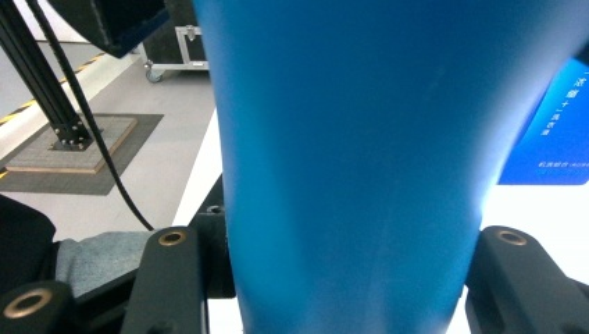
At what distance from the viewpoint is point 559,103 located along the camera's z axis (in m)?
0.226

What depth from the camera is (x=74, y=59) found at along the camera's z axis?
2.339 metres

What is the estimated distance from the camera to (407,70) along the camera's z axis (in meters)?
0.037

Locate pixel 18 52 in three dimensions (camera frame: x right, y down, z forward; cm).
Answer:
(-101.7, -42.2, 111.0)

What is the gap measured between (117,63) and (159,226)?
1.691m

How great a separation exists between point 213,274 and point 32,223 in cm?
35.2

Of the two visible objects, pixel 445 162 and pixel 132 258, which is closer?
pixel 445 162

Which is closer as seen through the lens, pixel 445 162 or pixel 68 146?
pixel 445 162

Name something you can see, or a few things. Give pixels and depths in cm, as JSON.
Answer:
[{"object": "bottle", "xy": [354, 153], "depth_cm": 4.4}, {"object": "carton", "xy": [554, 124], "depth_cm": 23.9}]

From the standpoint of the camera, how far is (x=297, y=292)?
6.1cm

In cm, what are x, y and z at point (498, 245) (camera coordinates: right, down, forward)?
(4.7, 1.8, 7.0)

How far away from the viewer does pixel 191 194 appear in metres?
0.285

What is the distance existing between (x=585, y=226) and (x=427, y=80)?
12.41 inches

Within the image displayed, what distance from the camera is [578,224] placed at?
0.251m

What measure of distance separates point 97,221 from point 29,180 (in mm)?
439

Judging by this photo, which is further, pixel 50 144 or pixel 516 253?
pixel 50 144

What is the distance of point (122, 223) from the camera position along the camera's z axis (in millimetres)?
1067

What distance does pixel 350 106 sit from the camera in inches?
1.60
